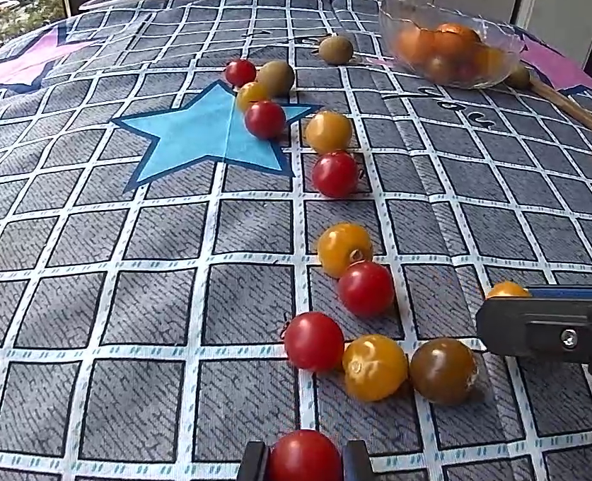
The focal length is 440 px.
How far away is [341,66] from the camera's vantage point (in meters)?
0.34

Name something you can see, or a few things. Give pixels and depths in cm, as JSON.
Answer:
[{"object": "red cherry tomato", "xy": [305, 467], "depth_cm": 10.3}]

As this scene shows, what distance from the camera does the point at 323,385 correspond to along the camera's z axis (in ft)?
0.45

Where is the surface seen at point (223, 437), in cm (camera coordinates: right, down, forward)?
(-2.3, 6.0, 12.4)

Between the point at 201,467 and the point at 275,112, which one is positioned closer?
the point at 201,467

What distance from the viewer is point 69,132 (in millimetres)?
261

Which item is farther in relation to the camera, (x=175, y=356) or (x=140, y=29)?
(x=140, y=29)

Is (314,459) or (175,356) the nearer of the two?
(314,459)

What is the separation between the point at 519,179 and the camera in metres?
0.24

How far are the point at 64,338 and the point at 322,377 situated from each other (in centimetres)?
10.0

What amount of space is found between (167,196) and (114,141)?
0.253ft

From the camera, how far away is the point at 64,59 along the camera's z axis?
0.39 metres

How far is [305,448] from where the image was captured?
106mm

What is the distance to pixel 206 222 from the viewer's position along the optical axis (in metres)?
0.19

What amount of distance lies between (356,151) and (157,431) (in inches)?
7.11

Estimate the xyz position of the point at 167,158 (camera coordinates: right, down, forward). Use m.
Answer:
(-0.071, -0.048, 0.235)

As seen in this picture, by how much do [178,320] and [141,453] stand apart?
2.01 inches

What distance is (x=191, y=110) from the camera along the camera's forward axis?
277 mm
